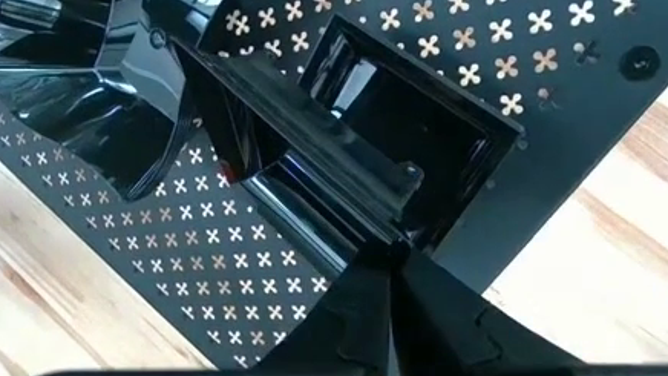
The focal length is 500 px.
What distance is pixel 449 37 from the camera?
0.155 m

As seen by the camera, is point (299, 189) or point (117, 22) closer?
point (299, 189)

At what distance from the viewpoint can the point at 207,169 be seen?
0.656 ft

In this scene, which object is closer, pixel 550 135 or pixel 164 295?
pixel 550 135

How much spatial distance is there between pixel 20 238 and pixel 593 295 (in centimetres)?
48.4

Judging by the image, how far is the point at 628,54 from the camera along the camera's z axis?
0.444 ft

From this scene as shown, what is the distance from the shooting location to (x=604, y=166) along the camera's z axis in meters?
0.262

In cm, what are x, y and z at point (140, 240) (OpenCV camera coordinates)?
(-8.6, 2.3, 22.2)

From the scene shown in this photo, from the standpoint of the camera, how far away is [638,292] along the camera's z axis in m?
0.269

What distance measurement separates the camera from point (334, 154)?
0.366 feet

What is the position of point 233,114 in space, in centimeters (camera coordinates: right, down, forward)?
(-2.4, -1.8, 12.1)

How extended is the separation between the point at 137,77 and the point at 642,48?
0.582ft

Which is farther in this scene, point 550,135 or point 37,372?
point 37,372

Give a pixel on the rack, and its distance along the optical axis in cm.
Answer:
[567, 23], 14.0 cm

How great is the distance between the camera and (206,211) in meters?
0.204

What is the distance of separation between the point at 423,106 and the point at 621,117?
0.186 feet

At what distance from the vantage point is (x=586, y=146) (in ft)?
0.478

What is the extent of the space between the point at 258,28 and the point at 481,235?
10.8 centimetres

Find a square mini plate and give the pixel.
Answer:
(374, 129)
